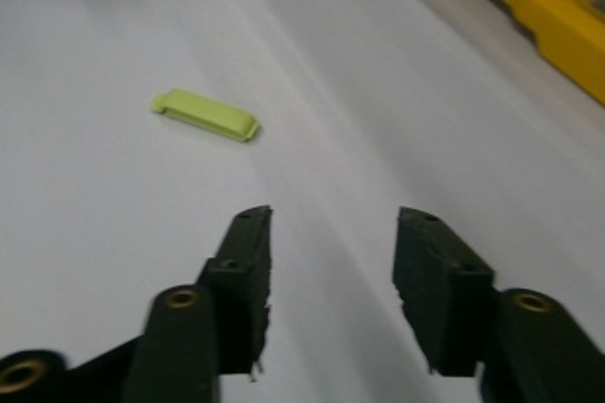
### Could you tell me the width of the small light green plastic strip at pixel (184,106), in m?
0.016 meters.

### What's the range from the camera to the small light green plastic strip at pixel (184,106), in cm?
20.4 centimeters.

